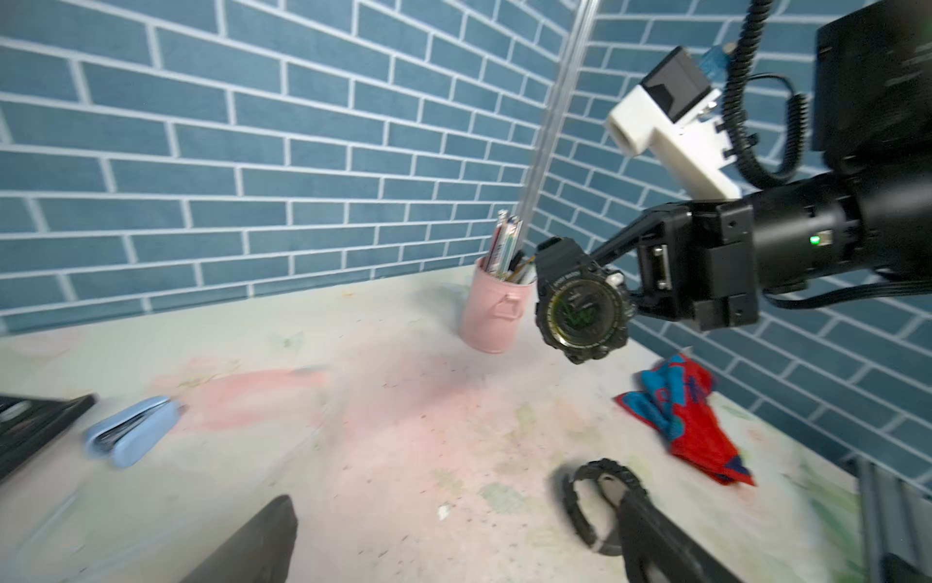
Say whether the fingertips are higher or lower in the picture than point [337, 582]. The fingertips are higher in the picture.
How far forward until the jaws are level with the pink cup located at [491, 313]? 357 millimeters or so.
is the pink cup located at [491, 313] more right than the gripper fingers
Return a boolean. true
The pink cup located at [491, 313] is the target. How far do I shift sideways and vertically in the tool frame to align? Move the gripper 51 millimeters right and 126 millimeters down.
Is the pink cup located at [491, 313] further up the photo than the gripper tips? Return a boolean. True.
